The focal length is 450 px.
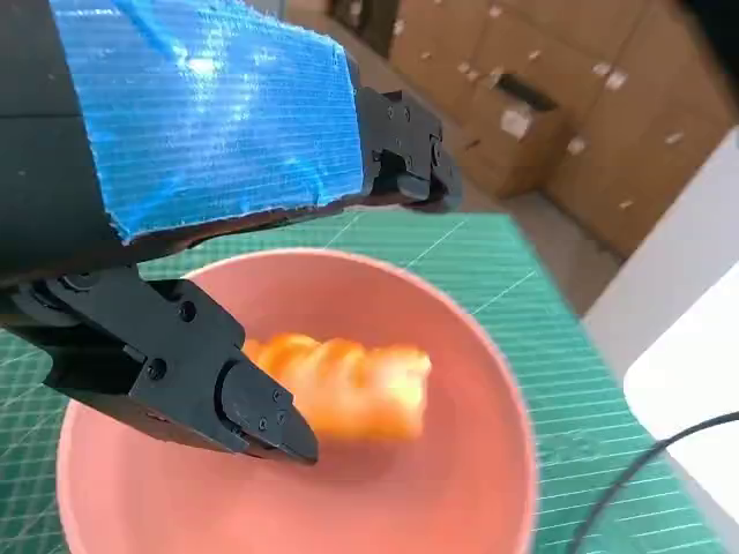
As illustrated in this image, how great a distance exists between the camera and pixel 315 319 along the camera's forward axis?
0.278 m

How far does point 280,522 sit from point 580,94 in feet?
6.066

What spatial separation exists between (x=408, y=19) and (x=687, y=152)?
5.045ft

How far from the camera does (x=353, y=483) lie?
0.838ft

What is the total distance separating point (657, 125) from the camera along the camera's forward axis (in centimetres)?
147.9

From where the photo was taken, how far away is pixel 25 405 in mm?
266

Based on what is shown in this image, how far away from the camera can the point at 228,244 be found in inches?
15.60

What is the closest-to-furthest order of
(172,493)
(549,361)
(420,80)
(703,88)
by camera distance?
1. (172,493)
2. (549,361)
3. (703,88)
4. (420,80)

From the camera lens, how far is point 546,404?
0.336m

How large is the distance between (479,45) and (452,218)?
1825 millimetres

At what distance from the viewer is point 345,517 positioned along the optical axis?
0.792 feet

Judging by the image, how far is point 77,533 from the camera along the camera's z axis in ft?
0.488

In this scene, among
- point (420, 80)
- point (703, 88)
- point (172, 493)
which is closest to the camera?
point (172, 493)

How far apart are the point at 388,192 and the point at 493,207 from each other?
5.995ft

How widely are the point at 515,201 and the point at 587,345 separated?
5.364 ft

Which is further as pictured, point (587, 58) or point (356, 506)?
point (587, 58)

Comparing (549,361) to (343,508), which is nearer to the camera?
(343,508)

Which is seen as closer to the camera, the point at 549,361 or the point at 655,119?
the point at 549,361

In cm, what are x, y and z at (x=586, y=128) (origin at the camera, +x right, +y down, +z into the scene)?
(81.8, -56.8, 168.7)

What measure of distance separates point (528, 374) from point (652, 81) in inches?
60.91

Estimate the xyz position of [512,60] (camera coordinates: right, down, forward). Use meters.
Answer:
(0.598, -0.910, 1.865)

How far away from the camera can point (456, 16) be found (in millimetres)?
2052

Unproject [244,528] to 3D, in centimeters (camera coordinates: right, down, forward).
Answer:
(-6.2, 12.5, 22.6)
